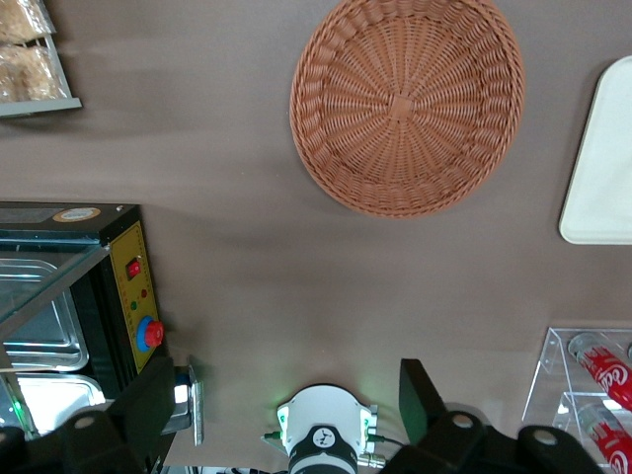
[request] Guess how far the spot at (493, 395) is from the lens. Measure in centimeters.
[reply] 74.3 centimeters
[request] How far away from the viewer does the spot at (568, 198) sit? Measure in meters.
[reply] 0.573 meters
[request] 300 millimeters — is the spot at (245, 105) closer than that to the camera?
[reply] no
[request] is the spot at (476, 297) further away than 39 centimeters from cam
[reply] yes
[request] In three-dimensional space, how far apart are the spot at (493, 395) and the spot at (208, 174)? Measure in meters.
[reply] 0.668 meters
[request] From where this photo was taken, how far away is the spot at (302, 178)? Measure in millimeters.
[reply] 583 millimeters
